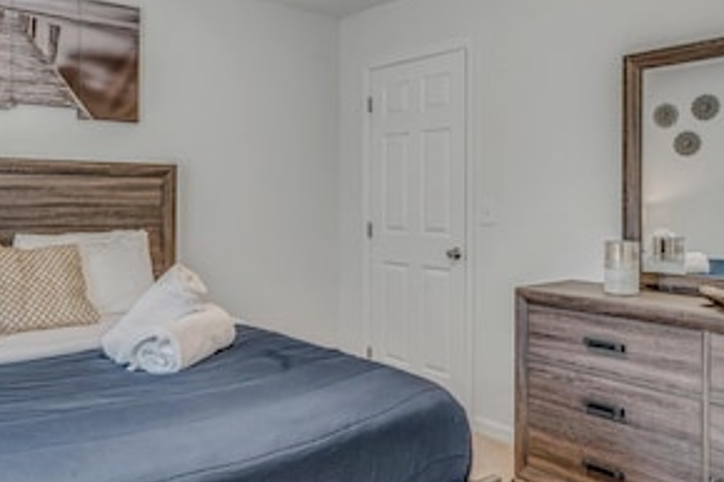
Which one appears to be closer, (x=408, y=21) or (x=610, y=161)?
(x=610, y=161)

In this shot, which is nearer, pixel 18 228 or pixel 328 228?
pixel 18 228

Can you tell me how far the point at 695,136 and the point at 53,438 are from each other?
104 inches

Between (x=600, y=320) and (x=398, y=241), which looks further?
(x=398, y=241)

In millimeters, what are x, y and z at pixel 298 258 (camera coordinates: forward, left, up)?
(4360, 423, -101)

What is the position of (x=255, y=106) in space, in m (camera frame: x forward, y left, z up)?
(4.12, 0.67, 0.84)

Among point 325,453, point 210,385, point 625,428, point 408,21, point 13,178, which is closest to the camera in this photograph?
point 325,453

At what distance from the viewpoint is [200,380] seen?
2.13 m

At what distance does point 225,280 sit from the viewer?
4.02 meters

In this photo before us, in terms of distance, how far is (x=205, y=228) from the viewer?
3932mm

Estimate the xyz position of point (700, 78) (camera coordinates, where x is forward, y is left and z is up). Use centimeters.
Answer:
(285, -139, 68)

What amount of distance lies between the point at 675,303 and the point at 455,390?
5.21ft

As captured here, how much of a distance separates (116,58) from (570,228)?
2.49 metres

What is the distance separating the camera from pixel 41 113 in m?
3.28

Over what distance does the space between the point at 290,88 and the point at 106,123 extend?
1242 mm

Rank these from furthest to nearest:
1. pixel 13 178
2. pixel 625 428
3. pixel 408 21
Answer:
pixel 408 21 > pixel 13 178 > pixel 625 428

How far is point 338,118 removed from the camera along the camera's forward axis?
14.9ft

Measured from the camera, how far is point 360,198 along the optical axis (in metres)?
4.45

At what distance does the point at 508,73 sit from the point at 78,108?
7.37 feet

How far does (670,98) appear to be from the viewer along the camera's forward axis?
2939 mm

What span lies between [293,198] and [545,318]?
6.50 feet

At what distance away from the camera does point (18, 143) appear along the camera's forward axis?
3.22 m

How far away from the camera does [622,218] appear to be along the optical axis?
308 cm
